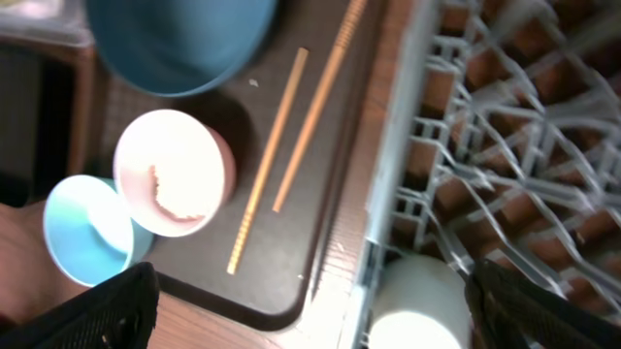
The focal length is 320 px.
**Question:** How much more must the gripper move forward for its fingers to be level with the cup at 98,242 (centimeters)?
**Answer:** approx. 22.9 cm

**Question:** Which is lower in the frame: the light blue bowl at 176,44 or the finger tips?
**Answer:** the finger tips

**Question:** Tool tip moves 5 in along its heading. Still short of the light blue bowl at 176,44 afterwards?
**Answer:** yes

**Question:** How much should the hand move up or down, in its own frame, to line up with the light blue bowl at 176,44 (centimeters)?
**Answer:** up: 5.8 cm

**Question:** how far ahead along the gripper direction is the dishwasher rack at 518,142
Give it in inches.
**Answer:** approx. 6.6 in

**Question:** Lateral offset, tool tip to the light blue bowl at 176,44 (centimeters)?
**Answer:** left: 14.1 cm

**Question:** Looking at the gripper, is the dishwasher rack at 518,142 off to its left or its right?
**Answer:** right

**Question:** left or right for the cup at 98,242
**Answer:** left

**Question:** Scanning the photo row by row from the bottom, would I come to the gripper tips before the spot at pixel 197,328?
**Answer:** no

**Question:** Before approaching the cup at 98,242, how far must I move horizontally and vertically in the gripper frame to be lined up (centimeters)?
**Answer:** left: 25.0 cm and down: 15.8 cm

